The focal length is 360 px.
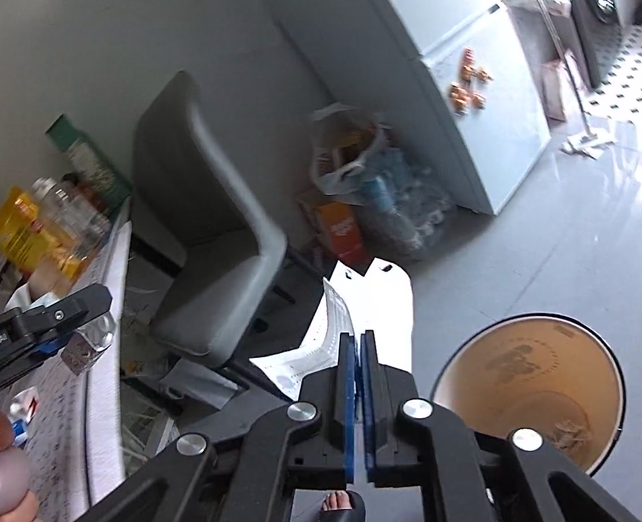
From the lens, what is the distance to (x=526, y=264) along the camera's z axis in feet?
2.88

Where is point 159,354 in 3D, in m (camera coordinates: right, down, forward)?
(-0.612, 0.351, 1.217)

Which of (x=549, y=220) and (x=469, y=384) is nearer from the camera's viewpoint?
(x=469, y=384)

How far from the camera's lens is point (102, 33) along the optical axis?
31.72 inches

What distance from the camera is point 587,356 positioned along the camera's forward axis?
0.34m

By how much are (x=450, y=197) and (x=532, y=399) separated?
77.5cm

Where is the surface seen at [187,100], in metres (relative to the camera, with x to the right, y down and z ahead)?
(-0.312, -0.363, 0.717)

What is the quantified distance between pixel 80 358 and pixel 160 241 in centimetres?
107.2

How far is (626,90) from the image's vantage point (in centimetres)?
96.5

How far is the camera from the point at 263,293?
83.6 cm

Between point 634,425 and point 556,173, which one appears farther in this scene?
point 556,173

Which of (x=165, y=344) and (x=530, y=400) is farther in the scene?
(x=165, y=344)

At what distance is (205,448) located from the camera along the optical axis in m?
0.07

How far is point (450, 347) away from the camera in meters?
0.87

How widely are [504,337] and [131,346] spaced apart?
1269 mm

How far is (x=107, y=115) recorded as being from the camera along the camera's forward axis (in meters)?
0.93

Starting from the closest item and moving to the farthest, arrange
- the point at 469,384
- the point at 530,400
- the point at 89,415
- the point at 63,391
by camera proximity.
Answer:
the point at 89,415 → the point at 63,391 → the point at 469,384 → the point at 530,400

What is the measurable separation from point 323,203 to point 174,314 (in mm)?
595

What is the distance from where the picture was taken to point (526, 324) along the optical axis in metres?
0.40

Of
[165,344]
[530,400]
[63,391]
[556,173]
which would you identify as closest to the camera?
[63,391]

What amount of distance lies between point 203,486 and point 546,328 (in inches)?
17.84

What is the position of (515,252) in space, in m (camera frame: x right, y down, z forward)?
(0.561, -0.023, 0.924)

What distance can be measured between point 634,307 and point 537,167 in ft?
2.10
